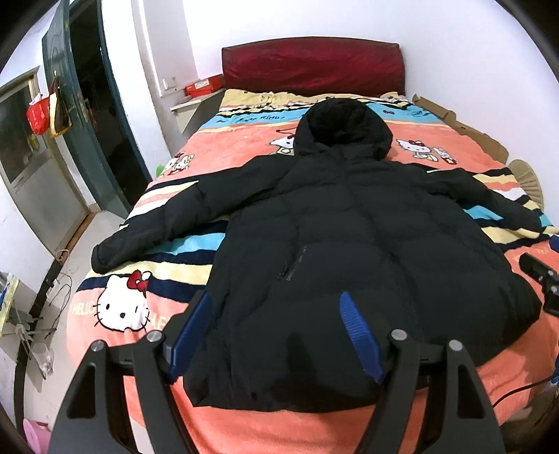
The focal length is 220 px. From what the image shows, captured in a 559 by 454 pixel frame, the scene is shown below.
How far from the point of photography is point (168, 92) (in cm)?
107.9

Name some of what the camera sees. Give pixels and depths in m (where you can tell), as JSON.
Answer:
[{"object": "red box", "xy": [202, 85], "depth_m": 1.239}, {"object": "black hooded puffer jacket", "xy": [349, 244], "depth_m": 0.287}, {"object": "orange striped Hello Kitty blanket", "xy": [118, 307], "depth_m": 0.297}, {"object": "doorway", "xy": [104, 104]}, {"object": "dark red headboard", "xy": [314, 66], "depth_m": 1.206}]

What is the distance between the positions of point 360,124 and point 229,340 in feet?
2.271

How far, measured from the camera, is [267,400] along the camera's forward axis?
147 millimetres

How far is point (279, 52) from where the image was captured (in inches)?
45.32

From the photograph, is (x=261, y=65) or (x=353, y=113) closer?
(x=353, y=113)

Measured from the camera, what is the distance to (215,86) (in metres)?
1.292

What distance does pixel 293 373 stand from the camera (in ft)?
0.516

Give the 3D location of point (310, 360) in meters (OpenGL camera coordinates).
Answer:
(0.030, -0.111, -0.165)

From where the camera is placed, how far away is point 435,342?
154 millimetres

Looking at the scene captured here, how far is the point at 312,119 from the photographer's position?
541 millimetres

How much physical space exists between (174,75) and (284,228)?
1554mm

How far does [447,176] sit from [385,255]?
1.128 feet

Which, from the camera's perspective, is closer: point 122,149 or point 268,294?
point 268,294

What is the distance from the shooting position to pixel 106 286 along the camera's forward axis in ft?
1.078

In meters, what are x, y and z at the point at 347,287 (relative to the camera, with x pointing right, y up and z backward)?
(0.078, -0.058, -0.224)

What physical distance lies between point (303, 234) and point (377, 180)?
11.13 inches

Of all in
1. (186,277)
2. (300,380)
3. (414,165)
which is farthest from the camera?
(414,165)
